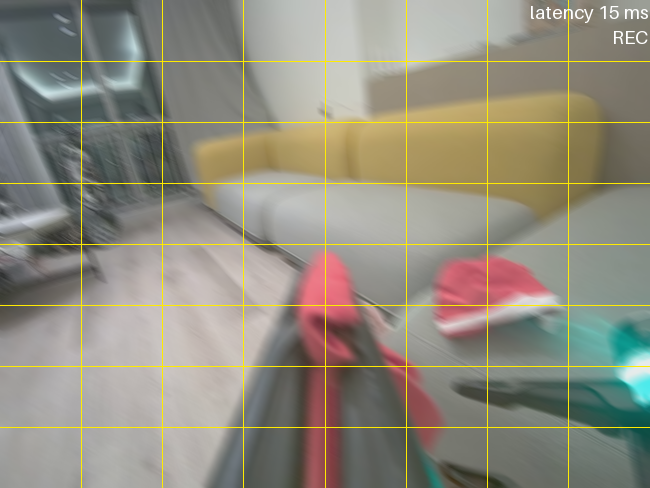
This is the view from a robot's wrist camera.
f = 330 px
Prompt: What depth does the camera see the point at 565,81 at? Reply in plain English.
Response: It's about 1.21 meters away.

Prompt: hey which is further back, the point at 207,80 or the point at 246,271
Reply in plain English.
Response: Looks like the point at 207,80.

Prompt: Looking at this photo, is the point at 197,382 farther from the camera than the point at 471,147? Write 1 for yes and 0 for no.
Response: 0

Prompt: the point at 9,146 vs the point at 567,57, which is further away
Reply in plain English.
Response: the point at 9,146

